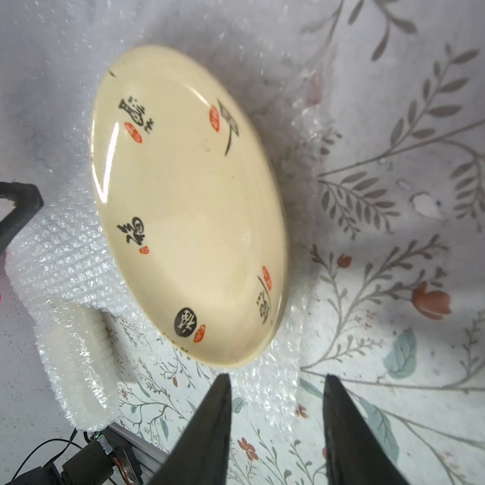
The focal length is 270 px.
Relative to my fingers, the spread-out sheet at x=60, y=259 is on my left.
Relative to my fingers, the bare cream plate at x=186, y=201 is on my left.
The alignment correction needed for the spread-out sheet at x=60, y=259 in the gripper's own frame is 21.0 cm left and 4.6 cm down.
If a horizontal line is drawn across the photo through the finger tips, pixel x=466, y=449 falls below it.
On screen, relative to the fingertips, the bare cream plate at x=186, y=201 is higher.
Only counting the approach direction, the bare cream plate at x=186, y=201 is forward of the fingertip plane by 7.2 cm.
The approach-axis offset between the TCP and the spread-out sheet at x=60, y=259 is 16.0 cm.
